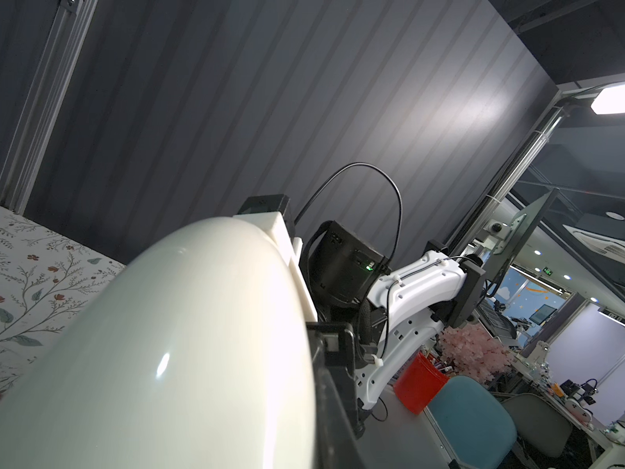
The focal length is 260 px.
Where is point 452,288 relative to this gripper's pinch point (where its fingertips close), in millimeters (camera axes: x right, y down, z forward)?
(221, 27, 323)

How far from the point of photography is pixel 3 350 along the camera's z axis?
0.339 m

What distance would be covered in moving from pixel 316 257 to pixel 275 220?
0.109 metres

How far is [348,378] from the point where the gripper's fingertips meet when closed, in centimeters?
8.3

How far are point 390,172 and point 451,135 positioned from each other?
0.594ft

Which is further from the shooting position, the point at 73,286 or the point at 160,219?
the point at 160,219

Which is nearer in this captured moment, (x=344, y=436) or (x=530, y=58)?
(x=344, y=436)

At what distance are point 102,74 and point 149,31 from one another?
13.1 cm

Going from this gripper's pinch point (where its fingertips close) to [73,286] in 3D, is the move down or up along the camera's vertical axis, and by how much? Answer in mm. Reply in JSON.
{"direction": "down", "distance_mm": 42}

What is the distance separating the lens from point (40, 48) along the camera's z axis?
1.561 feet

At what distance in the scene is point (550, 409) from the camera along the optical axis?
1.639m

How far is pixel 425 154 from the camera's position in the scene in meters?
0.700

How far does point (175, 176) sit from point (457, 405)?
160.8 cm

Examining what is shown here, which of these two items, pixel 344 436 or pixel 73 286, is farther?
pixel 73 286

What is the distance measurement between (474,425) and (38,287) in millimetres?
1721

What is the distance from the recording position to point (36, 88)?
499mm

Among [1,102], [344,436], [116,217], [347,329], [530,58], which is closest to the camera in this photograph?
[344,436]

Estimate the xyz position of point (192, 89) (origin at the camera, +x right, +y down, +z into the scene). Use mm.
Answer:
(-265, -297, 566)

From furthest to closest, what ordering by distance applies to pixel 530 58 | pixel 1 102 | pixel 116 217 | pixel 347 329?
pixel 530 58 → pixel 116 217 → pixel 1 102 → pixel 347 329

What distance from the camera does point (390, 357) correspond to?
457 millimetres

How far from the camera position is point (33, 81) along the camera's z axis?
0.493 metres

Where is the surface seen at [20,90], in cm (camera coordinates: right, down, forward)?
(-55.9, -25.8, 47.9)

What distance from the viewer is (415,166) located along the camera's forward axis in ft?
2.315

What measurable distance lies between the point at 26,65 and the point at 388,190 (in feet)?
2.608

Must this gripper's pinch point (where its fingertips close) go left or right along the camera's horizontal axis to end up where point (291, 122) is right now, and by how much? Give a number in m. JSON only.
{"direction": "left", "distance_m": 0.047}

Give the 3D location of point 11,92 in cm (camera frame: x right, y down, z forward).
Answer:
(-56.1, -24.7, 46.6)

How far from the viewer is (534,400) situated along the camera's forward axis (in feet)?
5.435
